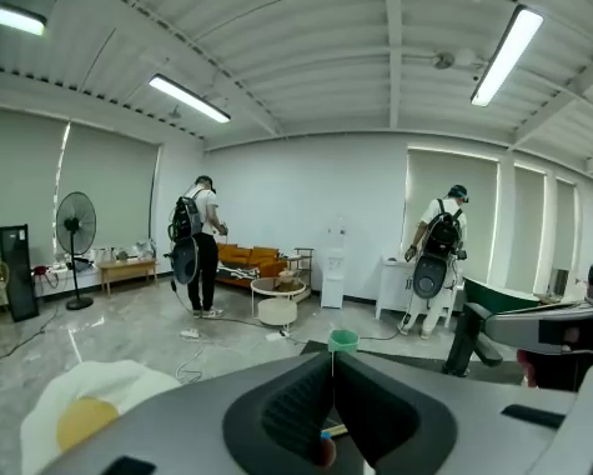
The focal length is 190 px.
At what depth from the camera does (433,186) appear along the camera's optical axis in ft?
8.200

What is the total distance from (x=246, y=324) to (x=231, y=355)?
578mm

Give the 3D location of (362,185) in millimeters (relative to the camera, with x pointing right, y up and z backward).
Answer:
(1041, 860, -2912)

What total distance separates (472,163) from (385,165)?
59.58 inches

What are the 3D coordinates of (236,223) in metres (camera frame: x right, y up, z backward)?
(-1.221, 0.301, -3.902)

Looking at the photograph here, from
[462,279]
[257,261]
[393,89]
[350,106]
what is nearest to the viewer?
[393,89]

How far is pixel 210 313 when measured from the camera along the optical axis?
7.122 feet

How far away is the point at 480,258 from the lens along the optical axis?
216.4 centimetres

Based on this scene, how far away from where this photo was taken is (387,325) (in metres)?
2.035

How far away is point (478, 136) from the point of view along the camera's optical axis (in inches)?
75.30

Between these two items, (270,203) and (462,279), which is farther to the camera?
(270,203)

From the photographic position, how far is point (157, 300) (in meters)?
2.494

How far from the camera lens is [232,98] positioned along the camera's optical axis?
2.303 meters

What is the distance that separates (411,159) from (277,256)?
2.788 m

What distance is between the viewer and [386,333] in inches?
73.23

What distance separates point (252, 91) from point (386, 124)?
79.27 inches

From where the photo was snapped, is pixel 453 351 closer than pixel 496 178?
Yes

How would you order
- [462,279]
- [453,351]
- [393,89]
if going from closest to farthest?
[453,351] → [393,89] → [462,279]

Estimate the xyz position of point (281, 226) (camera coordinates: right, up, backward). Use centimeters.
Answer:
(-27.4, 19.4, -348.8)

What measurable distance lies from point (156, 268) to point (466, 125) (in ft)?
19.685

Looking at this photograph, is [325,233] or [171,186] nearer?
[325,233]

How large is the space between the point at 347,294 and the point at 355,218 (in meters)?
1.279

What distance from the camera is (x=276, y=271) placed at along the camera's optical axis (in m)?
2.988
